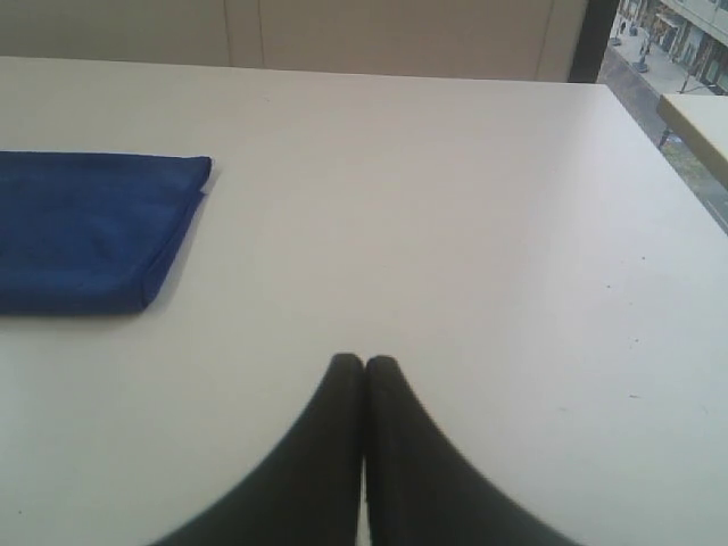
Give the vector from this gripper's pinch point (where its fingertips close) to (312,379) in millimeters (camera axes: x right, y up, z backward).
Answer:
(-28, -42, -196)

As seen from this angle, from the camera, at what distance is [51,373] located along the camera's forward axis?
315 millimetres

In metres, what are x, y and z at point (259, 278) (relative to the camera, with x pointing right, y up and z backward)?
(-0.071, -0.020, -0.387)

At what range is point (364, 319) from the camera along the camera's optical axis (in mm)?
357

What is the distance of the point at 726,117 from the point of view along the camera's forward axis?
26.31 inches

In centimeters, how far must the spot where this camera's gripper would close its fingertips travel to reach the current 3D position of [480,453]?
18.6

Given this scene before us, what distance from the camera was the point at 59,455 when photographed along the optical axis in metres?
0.276

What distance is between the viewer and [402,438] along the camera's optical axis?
8.3cm

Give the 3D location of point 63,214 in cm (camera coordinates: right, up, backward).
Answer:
(-22.5, 2.6, -42.6)

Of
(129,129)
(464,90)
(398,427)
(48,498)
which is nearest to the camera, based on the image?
(398,427)

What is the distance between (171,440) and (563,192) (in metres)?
0.370

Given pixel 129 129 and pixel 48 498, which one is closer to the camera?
pixel 48 498

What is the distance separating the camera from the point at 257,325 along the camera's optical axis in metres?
0.350

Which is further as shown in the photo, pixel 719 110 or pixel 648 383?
pixel 719 110

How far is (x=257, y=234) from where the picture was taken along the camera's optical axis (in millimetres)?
427

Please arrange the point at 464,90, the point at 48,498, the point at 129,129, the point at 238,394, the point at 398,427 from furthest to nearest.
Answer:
1. the point at 464,90
2. the point at 129,129
3. the point at 238,394
4. the point at 48,498
5. the point at 398,427

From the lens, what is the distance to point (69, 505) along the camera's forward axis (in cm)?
25.6

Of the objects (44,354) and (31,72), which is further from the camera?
(31,72)

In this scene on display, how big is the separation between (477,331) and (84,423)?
0.739 feet

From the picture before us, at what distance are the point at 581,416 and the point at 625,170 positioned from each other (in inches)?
11.98

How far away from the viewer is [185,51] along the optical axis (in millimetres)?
926

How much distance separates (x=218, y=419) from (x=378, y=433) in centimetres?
22.9

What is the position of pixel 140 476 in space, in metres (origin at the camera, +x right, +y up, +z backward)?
(-0.105, -0.108, -0.268)

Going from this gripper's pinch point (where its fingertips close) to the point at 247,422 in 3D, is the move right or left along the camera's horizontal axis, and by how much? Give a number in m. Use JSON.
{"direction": "left", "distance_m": 0.059}

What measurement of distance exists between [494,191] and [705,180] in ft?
0.949

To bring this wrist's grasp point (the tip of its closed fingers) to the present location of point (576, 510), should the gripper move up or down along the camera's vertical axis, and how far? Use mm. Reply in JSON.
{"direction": "down", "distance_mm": 88}

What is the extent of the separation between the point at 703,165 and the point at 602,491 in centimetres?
49.6
